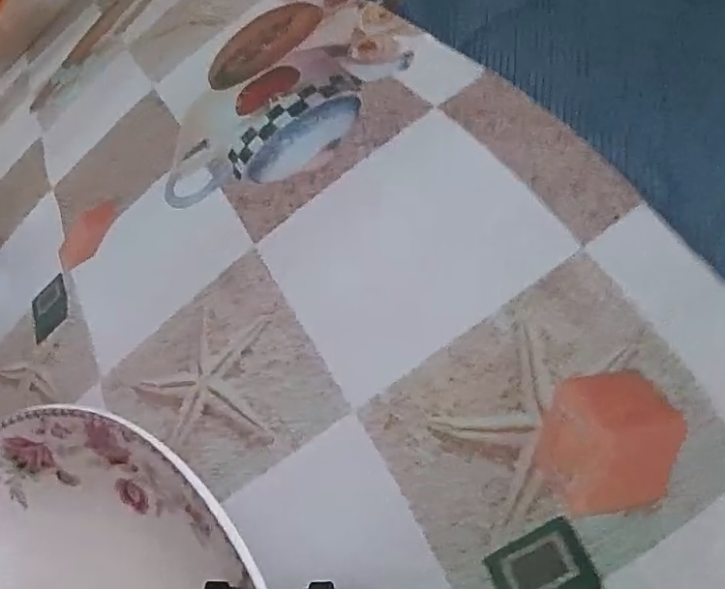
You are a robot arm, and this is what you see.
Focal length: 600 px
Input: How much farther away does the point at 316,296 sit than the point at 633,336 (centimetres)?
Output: 3.7 centimeters
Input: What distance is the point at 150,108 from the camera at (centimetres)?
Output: 23.8 centimeters
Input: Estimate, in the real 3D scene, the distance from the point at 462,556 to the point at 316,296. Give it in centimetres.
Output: 7.5 centimeters
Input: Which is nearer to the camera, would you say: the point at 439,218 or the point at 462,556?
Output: the point at 462,556
